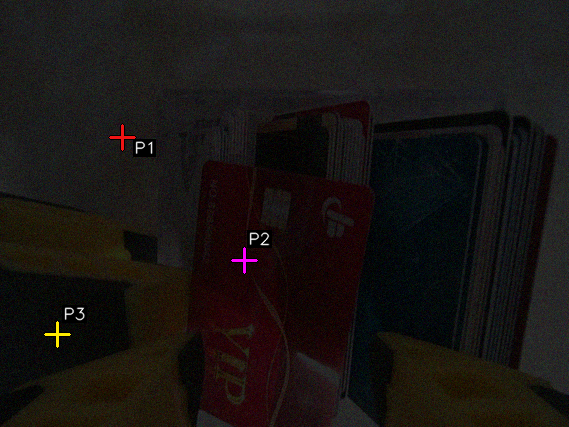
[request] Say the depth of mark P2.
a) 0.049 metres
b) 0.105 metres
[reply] b
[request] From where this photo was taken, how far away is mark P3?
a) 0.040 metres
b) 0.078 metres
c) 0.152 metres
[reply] b
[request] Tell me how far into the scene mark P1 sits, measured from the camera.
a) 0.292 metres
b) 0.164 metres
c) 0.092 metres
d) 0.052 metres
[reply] b
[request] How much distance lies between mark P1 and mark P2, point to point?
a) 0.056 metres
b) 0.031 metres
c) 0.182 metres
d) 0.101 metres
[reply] d
